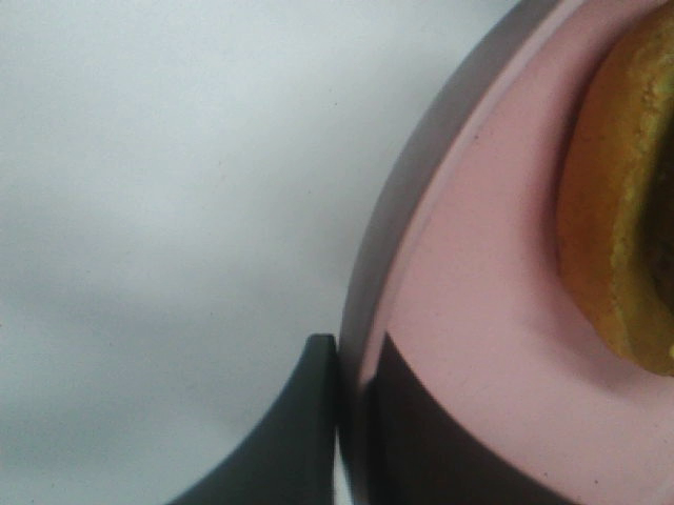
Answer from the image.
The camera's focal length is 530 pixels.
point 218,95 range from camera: 20 cm
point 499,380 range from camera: 14 cm
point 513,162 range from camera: 12 cm
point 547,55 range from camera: 11 cm
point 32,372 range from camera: 20 cm
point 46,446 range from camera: 21 cm
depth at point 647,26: 11 cm
